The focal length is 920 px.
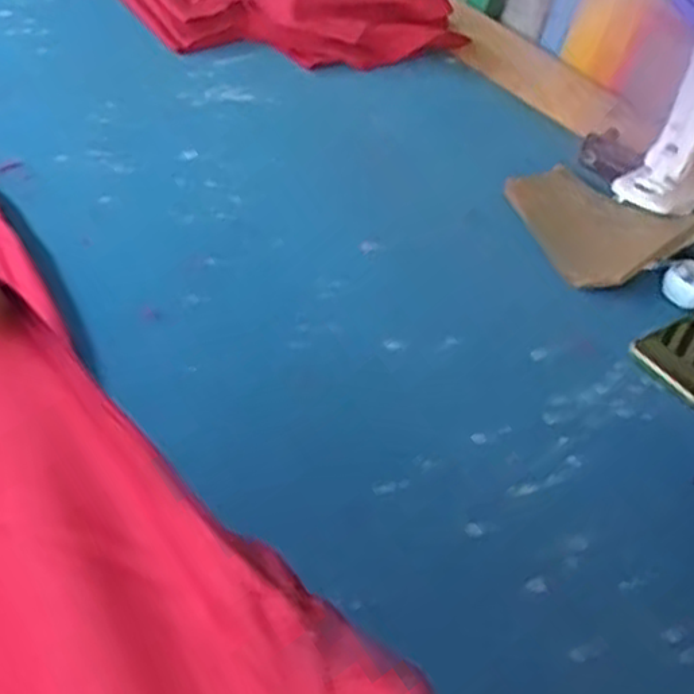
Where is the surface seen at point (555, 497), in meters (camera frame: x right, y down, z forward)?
(0.151, 0.109, 0.693)

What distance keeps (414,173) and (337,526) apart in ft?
1.338

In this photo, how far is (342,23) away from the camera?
108.9 centimetres

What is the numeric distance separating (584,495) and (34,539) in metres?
0.526

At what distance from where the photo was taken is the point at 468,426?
0.725 m

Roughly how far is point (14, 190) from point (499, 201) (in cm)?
46.7

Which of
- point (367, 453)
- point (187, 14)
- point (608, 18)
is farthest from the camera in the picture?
point (608, 18)

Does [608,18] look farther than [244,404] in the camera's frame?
Yes

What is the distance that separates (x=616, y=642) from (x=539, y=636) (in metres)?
0.050

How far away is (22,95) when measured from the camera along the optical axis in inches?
36.67

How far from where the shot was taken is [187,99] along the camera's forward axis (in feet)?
3.221

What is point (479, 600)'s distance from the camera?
623 millimetres

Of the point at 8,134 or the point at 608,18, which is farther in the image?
the point at 608,18

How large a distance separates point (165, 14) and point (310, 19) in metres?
0.172

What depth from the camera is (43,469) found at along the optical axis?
0.807ft

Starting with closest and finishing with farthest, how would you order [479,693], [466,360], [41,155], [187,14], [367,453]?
1. [479,693]
2. [367,453]
3. [466,360]
4. [41,155]
5. [187,14]

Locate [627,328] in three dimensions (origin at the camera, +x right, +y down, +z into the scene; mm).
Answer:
(244, -17, 834)

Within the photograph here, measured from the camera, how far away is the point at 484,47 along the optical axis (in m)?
1.159

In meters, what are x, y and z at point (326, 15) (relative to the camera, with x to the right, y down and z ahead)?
(-0.024, -0.393, 1.079)

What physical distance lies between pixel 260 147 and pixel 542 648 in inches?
21.63

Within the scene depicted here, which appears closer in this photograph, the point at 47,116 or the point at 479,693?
the point at 479,693

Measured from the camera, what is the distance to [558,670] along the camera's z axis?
0.602m

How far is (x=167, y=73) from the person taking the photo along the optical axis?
1008 millimetres
